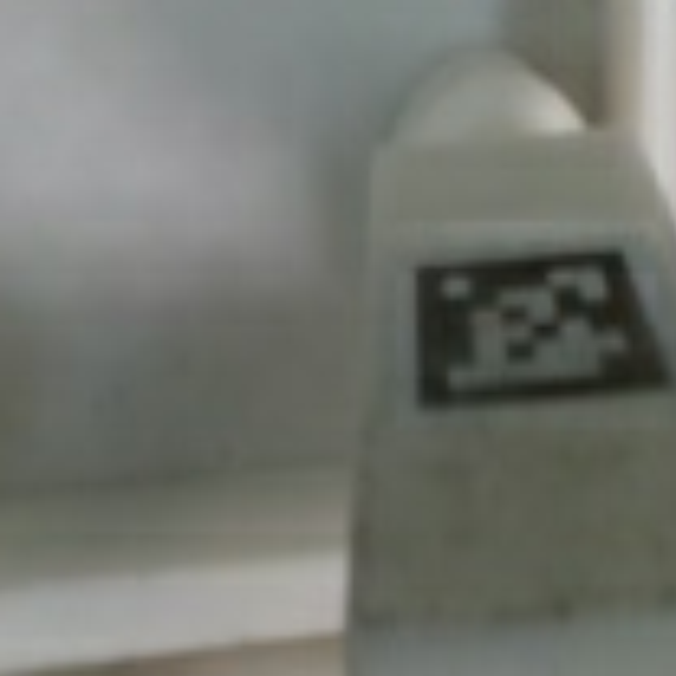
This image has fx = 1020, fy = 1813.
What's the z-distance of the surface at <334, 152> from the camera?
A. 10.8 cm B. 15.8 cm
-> B.
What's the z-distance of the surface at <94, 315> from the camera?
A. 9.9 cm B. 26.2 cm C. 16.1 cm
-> C.
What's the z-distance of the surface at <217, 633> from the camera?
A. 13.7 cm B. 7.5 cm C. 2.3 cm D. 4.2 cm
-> A.
